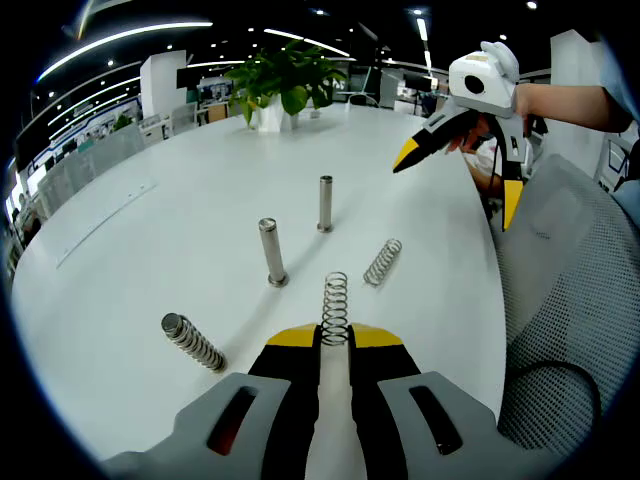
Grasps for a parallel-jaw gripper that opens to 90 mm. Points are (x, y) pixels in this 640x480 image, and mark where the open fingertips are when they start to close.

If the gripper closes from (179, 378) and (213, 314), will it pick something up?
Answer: Yes

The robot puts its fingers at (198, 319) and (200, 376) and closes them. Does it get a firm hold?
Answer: Yes

